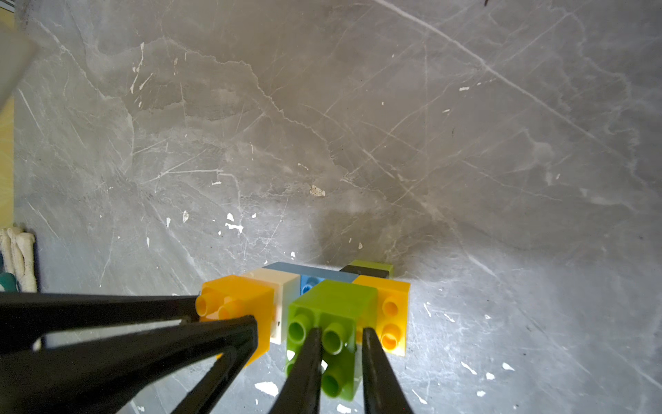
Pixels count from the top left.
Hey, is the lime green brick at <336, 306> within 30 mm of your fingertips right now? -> yes
